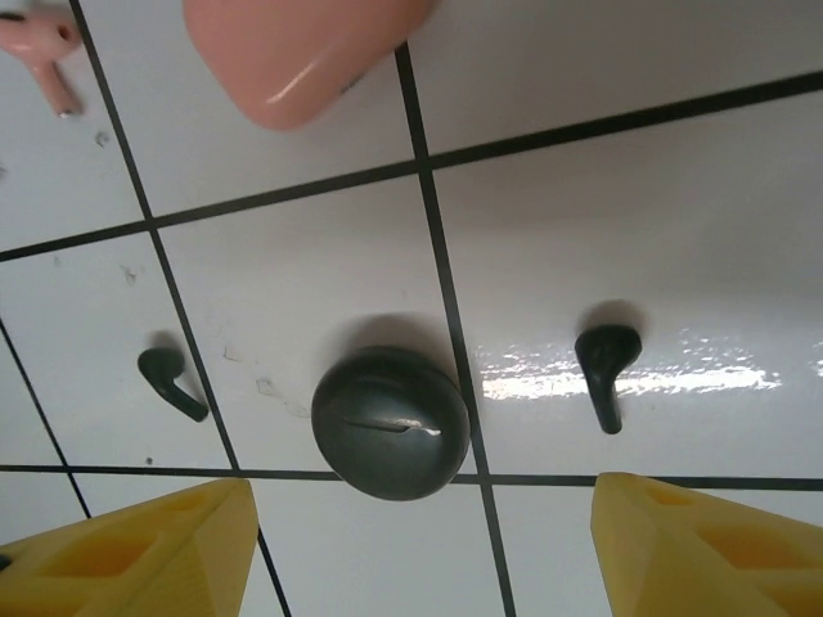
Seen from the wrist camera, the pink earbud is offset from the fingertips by 0.115 m left.
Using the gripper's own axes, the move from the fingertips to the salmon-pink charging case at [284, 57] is 0.032 m left, 0.073 m up and 0.067 m forward.
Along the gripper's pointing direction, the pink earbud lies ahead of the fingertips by 0.104 m.
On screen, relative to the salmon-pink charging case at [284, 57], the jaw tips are lower.
